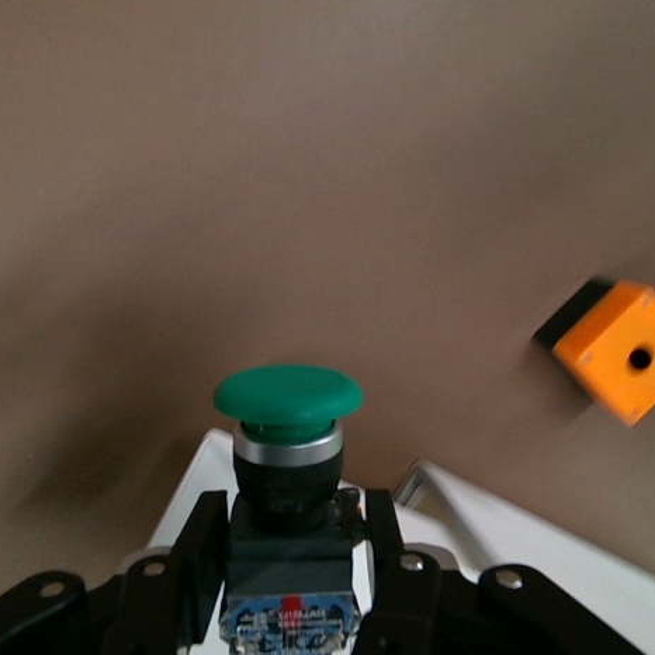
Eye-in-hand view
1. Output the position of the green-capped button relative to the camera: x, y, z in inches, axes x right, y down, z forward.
-0.4, 0.8, 5.2
